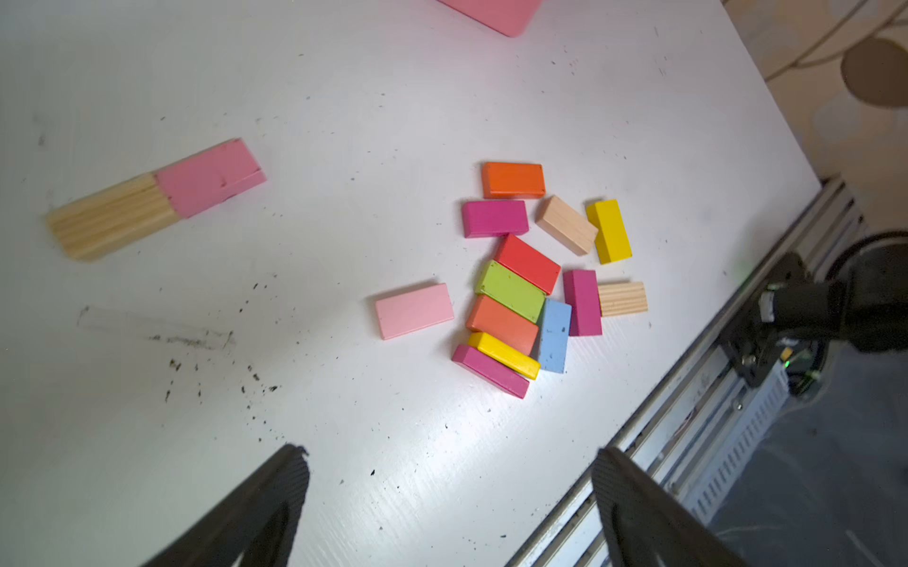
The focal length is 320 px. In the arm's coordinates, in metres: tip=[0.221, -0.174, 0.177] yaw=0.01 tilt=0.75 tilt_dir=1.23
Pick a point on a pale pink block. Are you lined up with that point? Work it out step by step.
Pale pink block: pixel (408, 312)
Going straight down, the gripper lands at: (388, 398)
Gap right in the image ≈ 0.011 m
Gap up in the image ≈ 0.062 m
Image right, in the arm's axes = (cos(yaw), sin(yaw)) = (cos(0.01), sin(0.01)) = (1.000, 0.010)
Image up, in the arm's axes = (-sin(yaw), cos(yaw)) = (-0.010, 1.000)
Move = gap right × image right + gap up × image up = 0.011 × (1.000, 0.010) + 0.062 × (-0.010, 1.000) = (0.010, 0.062) m
Goal = tip + move = (0.221, -0.174) + (0.010, 0.062) = (0.231, -0.112) m
Distance to move = √(0.010² + 0.062²) = 0.063 m
Lined up (within 0.02 m)? 0.063 ≥ 0.02, so no
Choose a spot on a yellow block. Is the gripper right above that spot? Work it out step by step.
Yellow block: pixel (603, 213)
Going straight down, the gripper lands at: (388, 398)
Gap right in the image ≈ 0.207 m
Gap up in the image ≈ 0.163 m
Image right, in the arm's axes = (cos(yaw), sin(yaw)) = (cos(0.01), sin(0.01)) = (1.000, 0.010)
Image up, in the arm's axes = (-sin(yaw), cos(yaw)) = (-0.010, 1.000)
Move = gap right × image right + gap up × image up = 0.207 × (1.000, 0.010) + 0.163 × (-0.010, 1.000) = (0.205, 0.165) m
Goal = tip + move = (0.221, -0.174) + (0.205, 0.165) = (0.426, -0.009) m
Distance to move = √(0.205² + 0.165²) = 0.263 m
Lined up (within 0.02 m)? 0.263 ≥ 0.02, so no
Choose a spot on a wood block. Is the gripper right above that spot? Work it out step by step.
Wood block: pixel (565, 225)
Going straight down, the gripper lands at: (388, 398)
Gap right in the image ≈ 0.160 m
Gap up in the image ≈ 0.145 m
Image right, in the arm's axes = (cos(yaw), sin(yaw)) = (cos(0.01), sin(0.01)) = (1.000, 0.010)
Image up, in the arm's axes = (-sin(yaw), cos(yaw)) = (-0.010, 1.000)
Move = gap right × image right + gap up × image up = 0.160 × (1.000, 0.010) + 0.145 × (-0.010, 1.000) = (0.159, 0.147) m
Goal = tip + move = (0.221, -0.174) + (0.159, 0.147) = (0.380, -0.027) m
Distance to move = √(0.159² + 0.147²) = 0.217 m
Lined up (within 0.02 m)? 0.217 ≥ 0.02, so no
